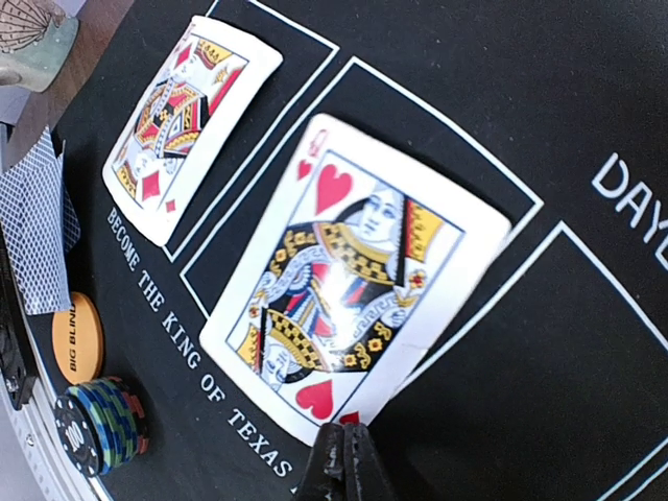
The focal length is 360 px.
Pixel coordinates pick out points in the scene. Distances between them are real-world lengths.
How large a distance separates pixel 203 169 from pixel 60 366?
0.462 feet

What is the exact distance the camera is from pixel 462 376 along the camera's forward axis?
0.083 meters

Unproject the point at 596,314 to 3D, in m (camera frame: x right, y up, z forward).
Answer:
(0.064, -0.017, 0.072)

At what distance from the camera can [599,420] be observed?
0.224 feet

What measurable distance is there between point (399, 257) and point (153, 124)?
0.107 m

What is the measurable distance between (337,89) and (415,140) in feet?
0.099

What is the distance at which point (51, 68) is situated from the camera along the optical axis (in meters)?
0.194

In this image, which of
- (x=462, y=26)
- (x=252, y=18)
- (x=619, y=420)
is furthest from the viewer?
(x=252, y=18)

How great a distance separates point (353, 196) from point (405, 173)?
0.015 meters

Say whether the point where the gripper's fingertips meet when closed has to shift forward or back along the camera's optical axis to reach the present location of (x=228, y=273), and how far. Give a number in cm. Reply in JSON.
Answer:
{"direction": "forward", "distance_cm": 1.9}

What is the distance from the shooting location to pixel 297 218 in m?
0.099

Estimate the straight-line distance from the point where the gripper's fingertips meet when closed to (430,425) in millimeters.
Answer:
25

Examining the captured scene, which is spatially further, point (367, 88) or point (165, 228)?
point (165, 228)

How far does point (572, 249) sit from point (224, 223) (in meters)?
0.104

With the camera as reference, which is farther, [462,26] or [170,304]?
[170,304]

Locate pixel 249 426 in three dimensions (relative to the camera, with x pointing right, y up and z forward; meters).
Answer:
(-0.029, -0.059, 0.105)

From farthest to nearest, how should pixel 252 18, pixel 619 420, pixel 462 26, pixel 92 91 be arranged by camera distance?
pixel 92 91, pixel 252 18, pixel 462 26, pixel 619 420

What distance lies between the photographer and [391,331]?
0.089 meters

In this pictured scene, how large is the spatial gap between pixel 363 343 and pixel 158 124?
111mm

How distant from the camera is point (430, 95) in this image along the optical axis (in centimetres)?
9.0

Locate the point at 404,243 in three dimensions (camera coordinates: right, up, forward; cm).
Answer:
(1.6, 0.1, 8.8)

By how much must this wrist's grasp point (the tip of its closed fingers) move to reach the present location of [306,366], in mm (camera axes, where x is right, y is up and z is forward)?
(-11, 21, 5)

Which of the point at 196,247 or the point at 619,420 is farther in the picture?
the point at 196,247

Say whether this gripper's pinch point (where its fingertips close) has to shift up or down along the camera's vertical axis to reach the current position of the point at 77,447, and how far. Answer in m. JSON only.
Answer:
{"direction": "down", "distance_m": 0.031}

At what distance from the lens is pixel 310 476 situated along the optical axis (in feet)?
0.213

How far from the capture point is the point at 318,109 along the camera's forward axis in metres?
0.103

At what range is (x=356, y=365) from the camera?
0.092 meters
